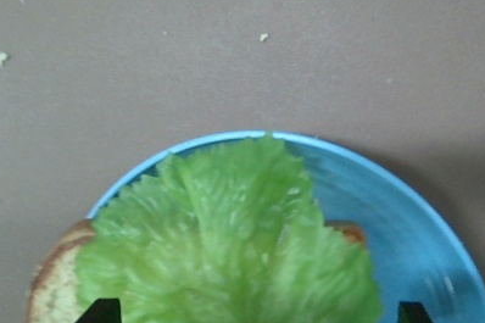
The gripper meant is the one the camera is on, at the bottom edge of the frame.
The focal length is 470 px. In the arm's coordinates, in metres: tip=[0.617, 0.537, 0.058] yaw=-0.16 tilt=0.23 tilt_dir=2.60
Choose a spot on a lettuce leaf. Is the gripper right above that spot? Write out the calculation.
Lettuce leaf: at (250, 302)
Where the gripper would land: (279, 291)
Gap right in the image ≈ -0.011 m
Gap up in the image ≈ -0.005 m
Image right, in the arm's axes = (cos(yaw), sin(yaw)) = (cos(-0.16), sin(-0.16)) = (0.987, -0.159)
Image up, in the arm's axes = (-sin(yaw), cos(yaw)) = (0.159, 0.987)
Move = gap right × image right + gap up × image up = -0.011 × (0.987, -0.159) + (-0.005) × (0.159, 0.987) = (-0.012, -0.003) m
Target = tip + move = (0.617, 0.537) + (-0.012, -0.003) = (0.605, 0.534) m
Length of the move = √((-0.012)² + (-0.003)²) = 0.012 m
Lined up (within 0.02 m)? 0.012 < 0.02, so yes
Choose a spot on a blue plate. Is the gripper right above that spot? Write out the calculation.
Blue plate: at (423, 266)
Where the gripper would land: (279, 291)
Gap right in the image ≈ 0.057 m
Gap up in the image ≈ 0.005 m
Image right, in the arm's axes = (cos(yaw), sin(yaw)) = (cos(-0.16), sin(-0.16)) = (0.987, -0.159)
Image up, in the arm's axes = (-sin(yaw), cos(yaw)) = (0.159, 0.987)
Move = gap right × image right + gap up × image up = 0.057 × (0.987, -0.159) + 0.005 × (0.159, 0.987) = (0.057, -0.004) m
Target = tip + move = (0.617, 0.537) + (0.057, -0.004) = (0.674, 0.533) m
Length of the move = √(0.057² + (-0.004)²) = 0.057 m
Lined up (within 0.02 m)? 0.057 ≥ 0.02, so no
